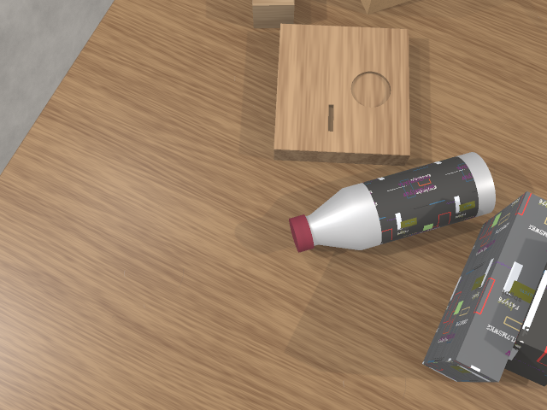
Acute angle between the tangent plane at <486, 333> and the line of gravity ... 90 deg
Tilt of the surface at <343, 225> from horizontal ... 30 deg
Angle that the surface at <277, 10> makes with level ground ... 90 deg
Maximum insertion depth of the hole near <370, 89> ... 0.004 m
